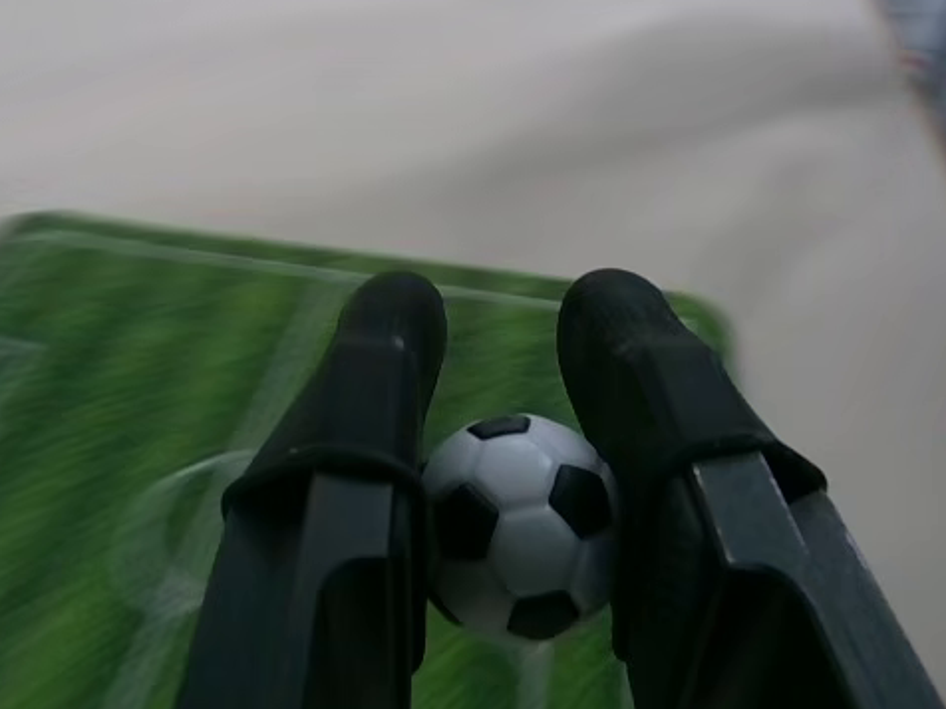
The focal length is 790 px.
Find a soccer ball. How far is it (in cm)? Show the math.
Pixel: (519, 519)
Edges: (520, 414), (520, 640)
Size in pixels = 640 - 414 = 226 px
Real size ~ 2.2 cm
Distance from the camera = focal length * real size / size in pixels = 790 * 2.2 / 226 = 7.7 cm
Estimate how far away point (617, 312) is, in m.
0.09
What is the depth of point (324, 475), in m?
0.06
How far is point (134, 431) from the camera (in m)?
0.20
